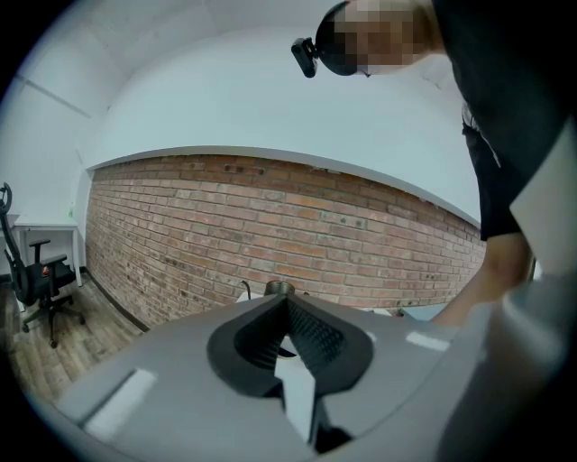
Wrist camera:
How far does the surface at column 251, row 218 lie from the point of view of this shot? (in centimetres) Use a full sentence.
The surface at column 251, row 218 sits 65.3 cm from the camera.
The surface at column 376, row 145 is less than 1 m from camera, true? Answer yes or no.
Yes.
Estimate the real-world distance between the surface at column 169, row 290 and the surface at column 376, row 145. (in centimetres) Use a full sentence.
In the real scene, the surface at column 169, row 290 and the surface at column 376, row 145 are separated by 138.1 cm, point to point.
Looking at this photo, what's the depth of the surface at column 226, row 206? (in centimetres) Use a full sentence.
The depth of the surface at column 226, row 206 is 65.7 cm.
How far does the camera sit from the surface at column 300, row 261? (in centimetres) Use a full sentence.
The surface at column 300, row 261 has a depth from the camera of 64.3 cm.
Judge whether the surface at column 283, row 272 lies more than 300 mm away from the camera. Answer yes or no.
Yes.
